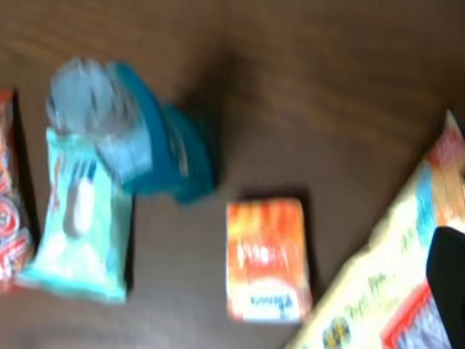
To get the tool pointing straight at the snack bag seen at x=270, y=299, which way do I go and by how much? Answer: Aligning the claw with the snack bag seen at x=270, y=299 in the tool frame takes 0.046 m to the right and 0.148 m down.
Would the hand remain short of the snack bag seen at x=270, y=299 following a 0.2 m forward move along its axis? Answer: No
Want to know: the blue Listerine bottle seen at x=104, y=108 or the teal packet, nearer the gripper tips? Answer: Out of the blue Listerine bottle and the teal packet, the TCP is closer to the blue Listerine bottle.
